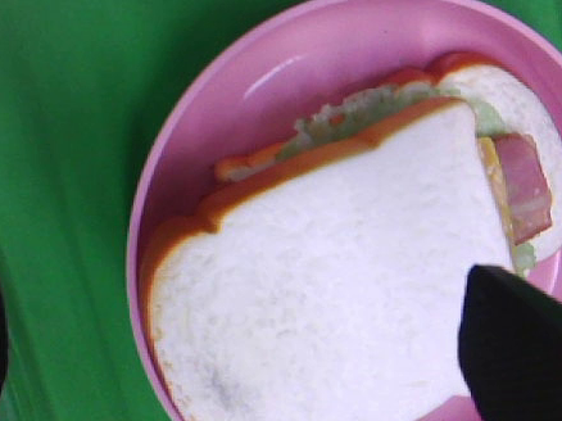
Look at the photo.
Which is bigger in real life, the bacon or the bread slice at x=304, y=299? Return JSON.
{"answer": "bread slice"}
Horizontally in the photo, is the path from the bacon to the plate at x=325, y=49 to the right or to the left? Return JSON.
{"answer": "left"}
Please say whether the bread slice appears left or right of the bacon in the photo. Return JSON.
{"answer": "left"}
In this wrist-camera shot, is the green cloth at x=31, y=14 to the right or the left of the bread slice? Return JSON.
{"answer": "left"}
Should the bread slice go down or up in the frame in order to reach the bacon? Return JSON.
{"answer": "up"}
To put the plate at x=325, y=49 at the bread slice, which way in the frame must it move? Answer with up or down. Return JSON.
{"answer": "down"}
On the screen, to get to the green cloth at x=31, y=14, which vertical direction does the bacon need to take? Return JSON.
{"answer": "up"}
